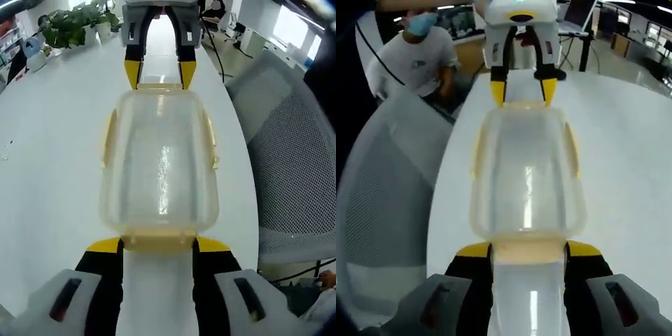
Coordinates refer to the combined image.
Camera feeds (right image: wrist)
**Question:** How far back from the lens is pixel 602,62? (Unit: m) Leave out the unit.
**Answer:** 1.830

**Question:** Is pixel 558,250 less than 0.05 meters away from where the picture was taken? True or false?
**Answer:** False

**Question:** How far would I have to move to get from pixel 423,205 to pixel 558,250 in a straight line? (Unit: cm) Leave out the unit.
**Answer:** 26.1

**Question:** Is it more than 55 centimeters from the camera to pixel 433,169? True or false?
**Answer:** False

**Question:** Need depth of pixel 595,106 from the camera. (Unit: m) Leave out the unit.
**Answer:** 0.301

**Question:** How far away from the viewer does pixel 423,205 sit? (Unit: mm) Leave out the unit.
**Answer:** 261

